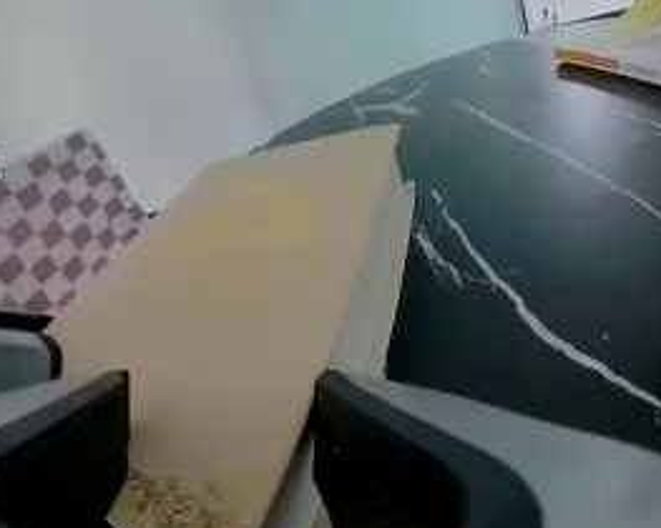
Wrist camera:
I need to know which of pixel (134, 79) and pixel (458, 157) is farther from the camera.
pixel (134, 79)
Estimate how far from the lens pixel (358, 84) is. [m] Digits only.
1.402
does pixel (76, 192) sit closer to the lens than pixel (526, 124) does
No.
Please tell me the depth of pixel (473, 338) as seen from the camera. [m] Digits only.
0.170
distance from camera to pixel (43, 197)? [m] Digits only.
0.894
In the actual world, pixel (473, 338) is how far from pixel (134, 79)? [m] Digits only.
1.774
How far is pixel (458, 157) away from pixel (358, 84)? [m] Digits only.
1.282
